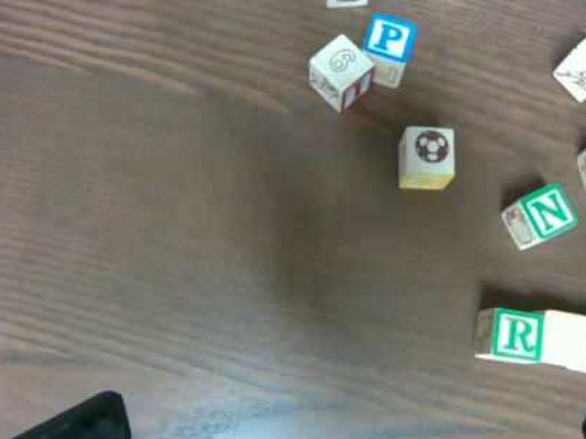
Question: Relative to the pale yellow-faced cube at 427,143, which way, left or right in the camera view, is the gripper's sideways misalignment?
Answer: left

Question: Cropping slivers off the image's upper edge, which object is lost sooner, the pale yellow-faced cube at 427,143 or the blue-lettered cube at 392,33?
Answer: the blue-lettered cube

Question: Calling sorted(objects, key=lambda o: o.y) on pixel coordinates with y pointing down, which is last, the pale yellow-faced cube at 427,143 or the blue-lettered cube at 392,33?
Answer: the pale yellow-faced cube

